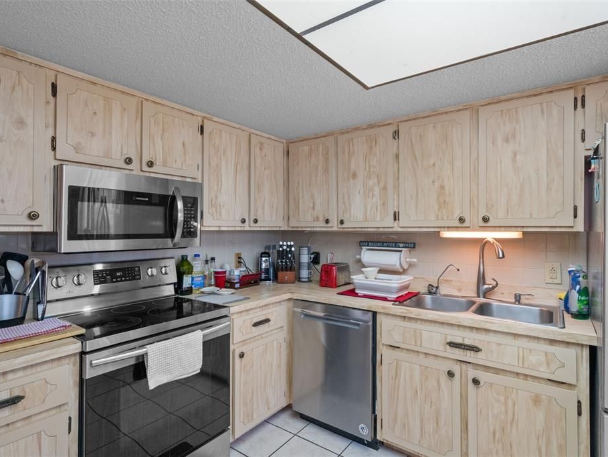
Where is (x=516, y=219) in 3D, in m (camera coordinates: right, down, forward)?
(1.20, -0.05, 1.92)

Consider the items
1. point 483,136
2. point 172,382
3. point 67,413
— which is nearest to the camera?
point 67,413

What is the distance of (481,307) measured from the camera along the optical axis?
209 centimetres

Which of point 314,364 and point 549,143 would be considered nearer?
point 549,143

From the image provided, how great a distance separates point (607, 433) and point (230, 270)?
7.42 feet

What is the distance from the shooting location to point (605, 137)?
133 centimetres

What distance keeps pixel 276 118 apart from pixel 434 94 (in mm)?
1027

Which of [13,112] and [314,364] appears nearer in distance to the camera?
[13,112]

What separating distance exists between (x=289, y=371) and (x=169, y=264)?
113 centimetres

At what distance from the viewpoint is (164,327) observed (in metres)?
1.68

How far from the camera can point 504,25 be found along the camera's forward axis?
1.23m

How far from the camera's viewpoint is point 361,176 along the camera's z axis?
2.52m

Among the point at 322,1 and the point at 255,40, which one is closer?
the point at 322,1

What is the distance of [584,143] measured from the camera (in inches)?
68.3

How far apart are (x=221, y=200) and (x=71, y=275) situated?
979 millimetres

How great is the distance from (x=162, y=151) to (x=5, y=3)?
36.4 inches

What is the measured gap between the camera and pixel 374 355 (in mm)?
2071

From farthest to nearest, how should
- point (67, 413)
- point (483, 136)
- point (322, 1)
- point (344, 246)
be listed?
point (344, 246) → point (483, 136) → point (67, 413) → point (322, 1)

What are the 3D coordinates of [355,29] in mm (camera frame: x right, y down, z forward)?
(187, -719, 1229)

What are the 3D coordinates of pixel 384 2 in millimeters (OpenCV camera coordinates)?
(257, -715, 1076)

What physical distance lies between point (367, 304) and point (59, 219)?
1.69m

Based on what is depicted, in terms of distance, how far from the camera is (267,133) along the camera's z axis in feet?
8.94

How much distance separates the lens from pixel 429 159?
7.25 ft
